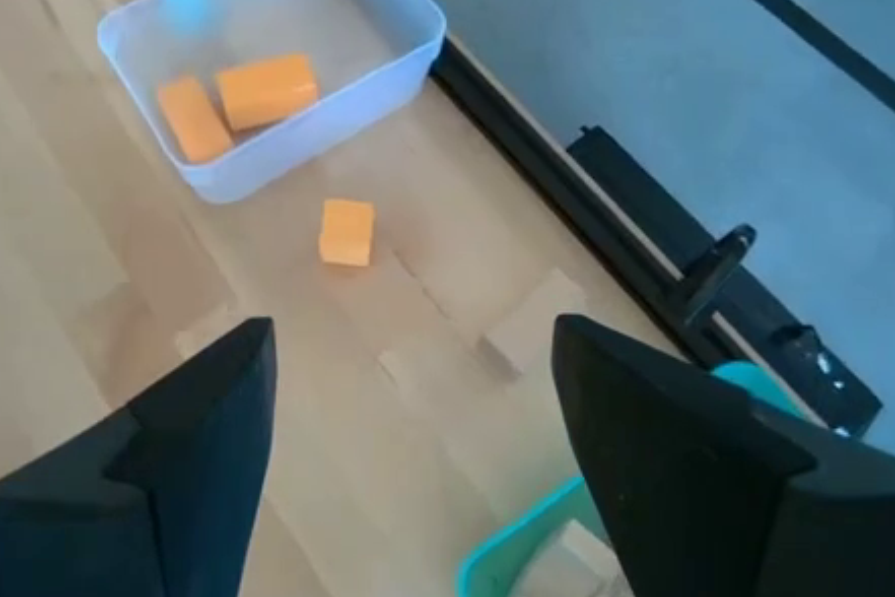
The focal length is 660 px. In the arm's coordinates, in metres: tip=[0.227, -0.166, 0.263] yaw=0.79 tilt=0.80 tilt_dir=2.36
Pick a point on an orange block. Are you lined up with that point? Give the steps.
Orange block: pixel (268, 88)
Spot straight below the gripper: (377, 491)
Offset right in the picture ≈ -0.070 m
Offset up in the picture ≈ 0.244 m
Picture right, in the arm's axes = (cos(yaw), sin(yaw)) = (cos(0.79), sin(0.79)) = (0.704, 0.710)
Picture up, in the arm's axes = (-sin(yaw), cos(yaw)) = (-0.710, 0.704)
Move = offset right × picture right + offset up × picture up = -0.070 × (0.704, 0.710) + 0.244 × (-0.710, 0.704) = (-0.223, 0.122) m
Goal = tip + move = (0.227, -0.166) + (-0.223, 0.122) = (0.004, -0.044) m
Distance to move = √((-0.223)² + 0.122²) = 0.254 m
Lined up (within 0.02 m)? 0.254 ≥ 0.02, so no
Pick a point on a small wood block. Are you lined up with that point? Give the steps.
Small wood block: pixel (346, 214)
Spot straight below the gripper: (377, 491)
Offset right in the picture ≈ -0.018 m
Offset up in the picture ≈ 0.152 m
Picture right, in the arm's axes = (cos(yaw), sin(yaw)) = (cos(0.79), sin(0.79)) = (0.704, 0.710)
Picture up, in the arm's axes = (-sin(yaw), cos(yaw)) = (-0.710, 0.704)
Move = offset right × picture right + offset up × picture up = -0.018 × (0.704, 0.710) + 0.152 × (-0.710, 0.704) = (-0.121, 0.094) m
Goal = tip + move = (0.227, -0.166) + (-0.121, 0.094) = (0.106, -0.072) m
Distance to move = √((-0.121)² + 0.094²) = 0.153 m
Lined up (within 0.02 m)? 0.153 ≥ 0.02, so no
